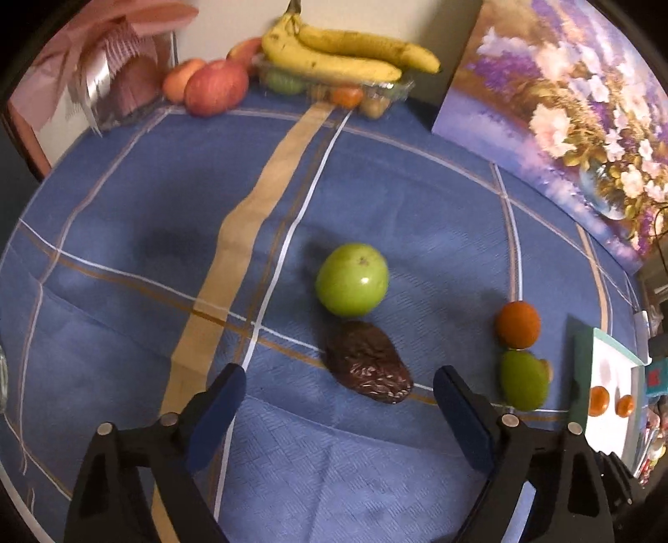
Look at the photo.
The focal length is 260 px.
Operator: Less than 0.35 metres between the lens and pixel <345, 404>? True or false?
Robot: true
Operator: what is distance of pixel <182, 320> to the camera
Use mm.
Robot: It's roughly 139 millimetres from the lens.
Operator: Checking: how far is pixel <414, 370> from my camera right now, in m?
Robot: 0.154 metres, roughly.
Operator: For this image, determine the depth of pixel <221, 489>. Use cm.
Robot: Approximately 10.8 centimetres.
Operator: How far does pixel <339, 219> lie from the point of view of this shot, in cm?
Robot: I'd estimate 18.2 centimetres.
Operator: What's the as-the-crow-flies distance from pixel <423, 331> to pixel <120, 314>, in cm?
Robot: They're about 21.1 centimetres apart.
